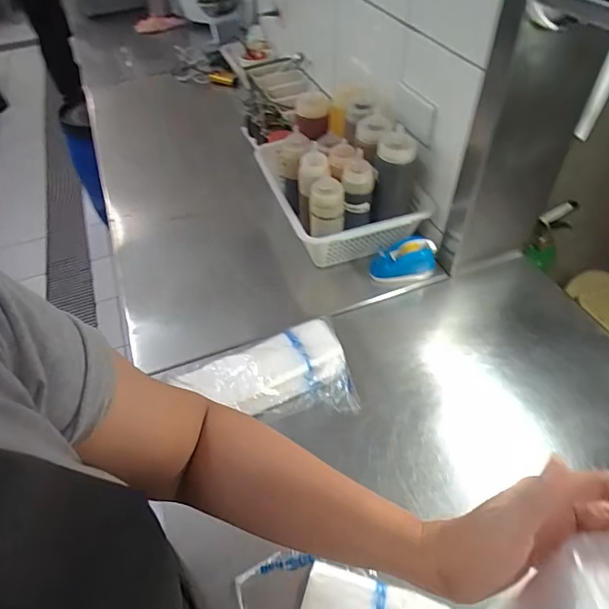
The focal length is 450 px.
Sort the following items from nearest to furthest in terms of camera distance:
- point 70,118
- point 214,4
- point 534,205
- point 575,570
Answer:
1. point 575,570
2. point 534,205
3. point 214,4
4. point 70,118

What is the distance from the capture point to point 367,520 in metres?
0.327

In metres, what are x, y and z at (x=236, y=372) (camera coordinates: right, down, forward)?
(-0.104, 0.104, 0.685)

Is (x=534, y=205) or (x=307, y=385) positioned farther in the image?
(x=534, y=205)

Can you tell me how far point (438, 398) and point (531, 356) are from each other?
0.176 m

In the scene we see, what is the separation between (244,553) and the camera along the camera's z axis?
0.542 m

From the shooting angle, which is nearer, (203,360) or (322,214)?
(203,360)

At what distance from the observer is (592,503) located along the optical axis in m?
0.296

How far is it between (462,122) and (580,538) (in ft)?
2.167

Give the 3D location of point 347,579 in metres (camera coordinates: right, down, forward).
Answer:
(0.050, 0.319, 0.523)

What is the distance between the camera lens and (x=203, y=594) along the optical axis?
0.520 metres

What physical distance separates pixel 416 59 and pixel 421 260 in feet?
1.138

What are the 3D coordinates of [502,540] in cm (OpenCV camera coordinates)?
(12.0, 14.3, 27.2)

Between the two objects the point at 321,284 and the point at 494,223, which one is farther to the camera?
the point at 321,284

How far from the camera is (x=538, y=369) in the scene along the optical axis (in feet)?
2.338

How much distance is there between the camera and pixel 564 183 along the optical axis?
1154 millimetres

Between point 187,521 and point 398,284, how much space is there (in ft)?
1.743

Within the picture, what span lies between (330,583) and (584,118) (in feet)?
2.419

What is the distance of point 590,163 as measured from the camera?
111.3 centimetres

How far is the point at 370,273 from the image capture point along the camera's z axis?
2.777 ft

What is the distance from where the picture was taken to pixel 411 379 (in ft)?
2.331

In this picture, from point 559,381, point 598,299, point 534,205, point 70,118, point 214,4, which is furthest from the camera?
point 70,118

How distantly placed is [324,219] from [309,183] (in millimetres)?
75
